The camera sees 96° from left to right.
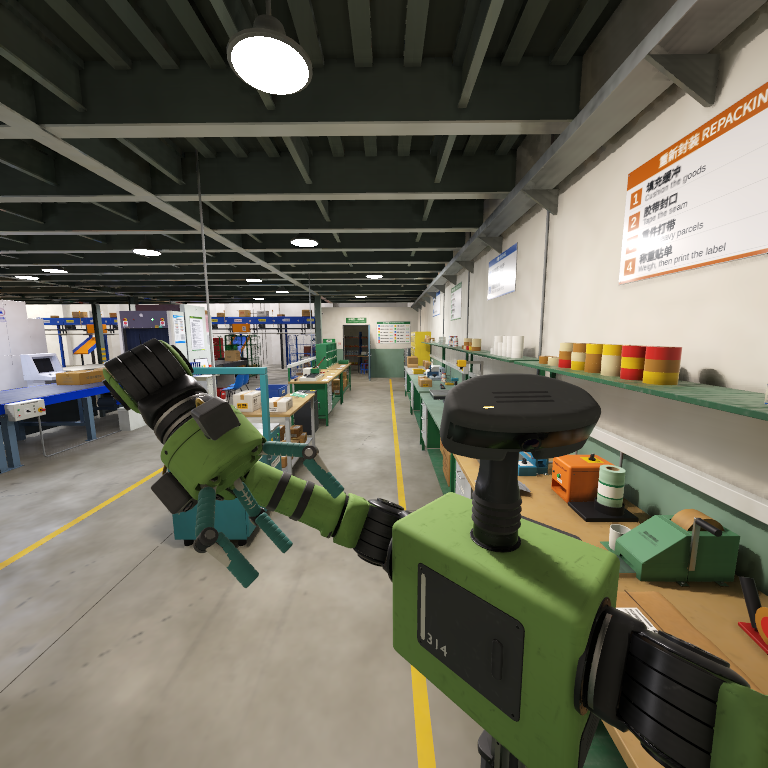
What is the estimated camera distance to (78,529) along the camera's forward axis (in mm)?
3052

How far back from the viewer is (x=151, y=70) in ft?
7.168

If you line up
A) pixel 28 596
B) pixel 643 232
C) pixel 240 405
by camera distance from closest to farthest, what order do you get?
pixel 643 232, pixel 28 596, pixel 240 405

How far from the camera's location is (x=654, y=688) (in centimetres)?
32.5

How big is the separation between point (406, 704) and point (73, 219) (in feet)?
20.068

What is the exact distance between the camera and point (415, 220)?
438.3 centimetres

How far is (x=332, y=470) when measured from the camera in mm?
4353

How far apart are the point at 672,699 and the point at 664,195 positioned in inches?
75.40

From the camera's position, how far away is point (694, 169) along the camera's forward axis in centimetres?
137.3

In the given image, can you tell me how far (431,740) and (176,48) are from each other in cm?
387.9

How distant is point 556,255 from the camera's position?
250.3 cm

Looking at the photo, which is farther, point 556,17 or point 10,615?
point 10,615

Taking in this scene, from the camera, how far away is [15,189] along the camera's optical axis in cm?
332.4

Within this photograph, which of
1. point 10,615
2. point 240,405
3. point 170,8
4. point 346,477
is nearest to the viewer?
point 170,8

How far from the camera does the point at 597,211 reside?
2.016 metres

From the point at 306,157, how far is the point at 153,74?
4.080 ft

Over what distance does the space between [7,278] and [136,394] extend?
39.761 ft

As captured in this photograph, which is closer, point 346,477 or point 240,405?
point 240,405

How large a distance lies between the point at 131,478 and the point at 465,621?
16.133 feet

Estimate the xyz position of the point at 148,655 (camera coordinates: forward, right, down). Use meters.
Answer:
(1.846, -1.262, 1.455)

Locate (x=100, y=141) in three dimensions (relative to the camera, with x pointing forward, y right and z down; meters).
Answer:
(2.723, -2.242, -1.918)

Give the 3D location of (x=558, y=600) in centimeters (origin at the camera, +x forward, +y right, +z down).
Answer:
(37.4, 19.0, 23.5)

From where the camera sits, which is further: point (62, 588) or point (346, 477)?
point (346, 477)
